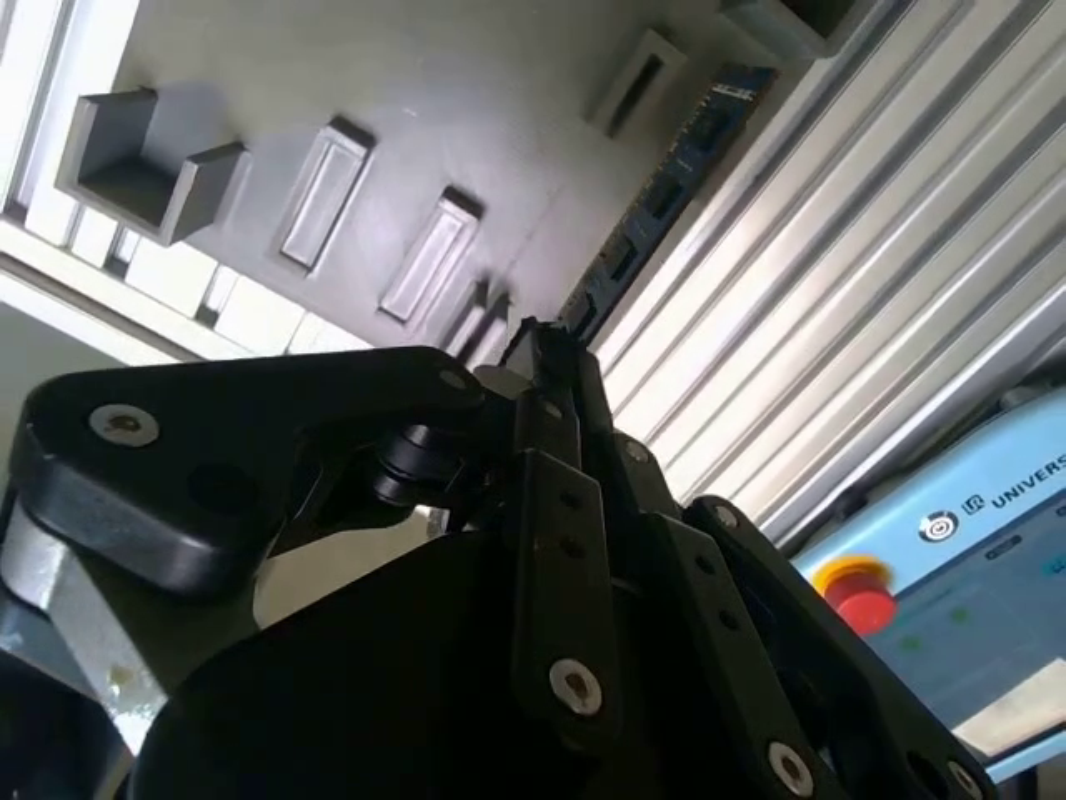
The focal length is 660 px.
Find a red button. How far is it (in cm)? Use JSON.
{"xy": [860, 604], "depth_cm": 29.8}
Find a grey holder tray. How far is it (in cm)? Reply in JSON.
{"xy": [418, 100], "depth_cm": 23.7}
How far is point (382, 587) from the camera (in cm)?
7.4
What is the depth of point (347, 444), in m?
0.09
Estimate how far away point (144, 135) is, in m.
0.24
